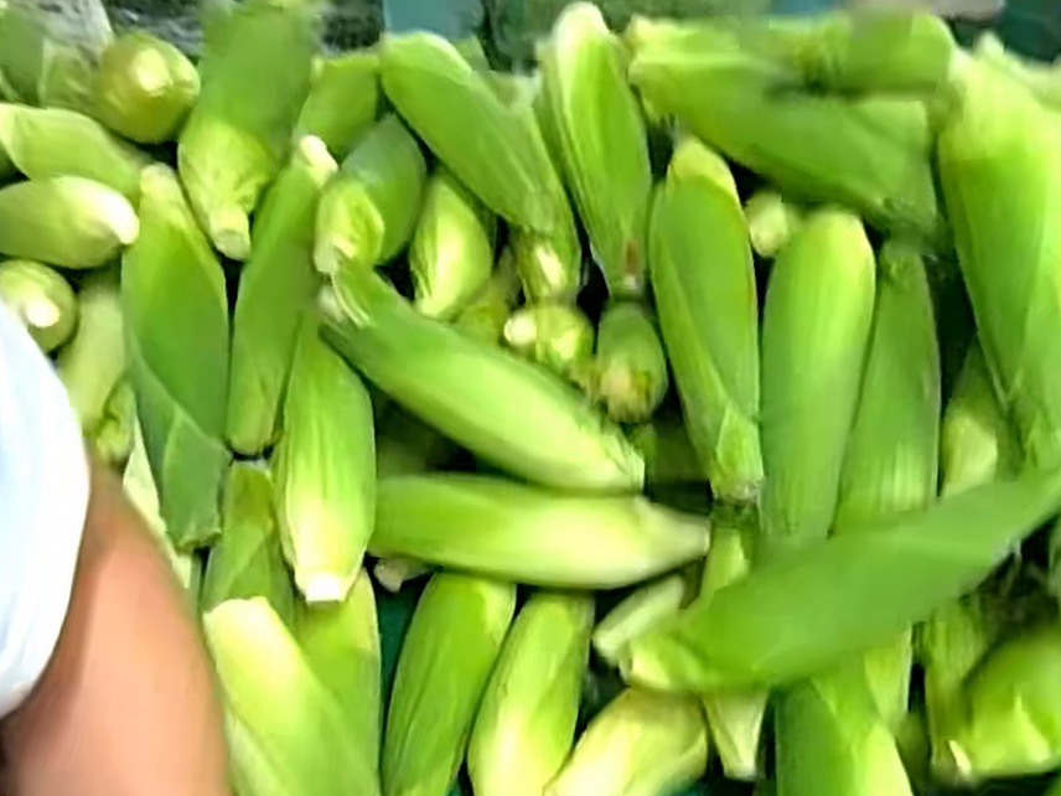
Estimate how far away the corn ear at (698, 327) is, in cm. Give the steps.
Edges: (687, 140), (735, 511)
Real span ≈ 21.9 cm
Span in the image = √((735 − 687)² + (511 − 140)²) = 374 px
Focal length ≈ 1000 px
Distance = focal length × real span ÷ span in the image = 1000 × 21.9 ÷ 374 = 58.6 cm
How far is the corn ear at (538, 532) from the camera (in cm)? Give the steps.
Edges: (374, 513), (698, 559)
Real span ≈ 21.3 cm
Span in the image = √((698 − 374)² + (559 − 513)²) = 327 px
Distance = focal length × real span ÷ span in the image = 1000 × 21.3 ÷ 327 = 65.1 cm
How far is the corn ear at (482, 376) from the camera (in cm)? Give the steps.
Edges: (318, 308), (642, 488)
Real span ≈ 23.2 cm
Span in the image = √((642 − 318)² + (488 − 308)²) = 371 px
Distance = focal length × real span ÷ span in the image = 1000 × 23.2 ÷ 371 = 62.5 cm
